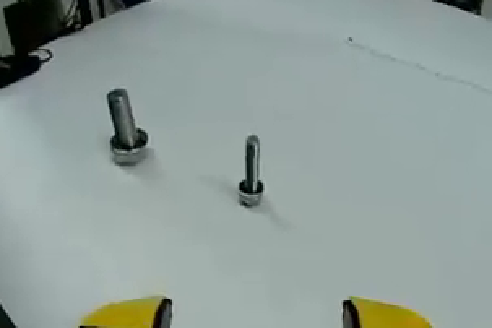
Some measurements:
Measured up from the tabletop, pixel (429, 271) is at 0.0 inches.
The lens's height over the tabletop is 8.1 inches.
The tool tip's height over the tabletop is 3.2 inches.
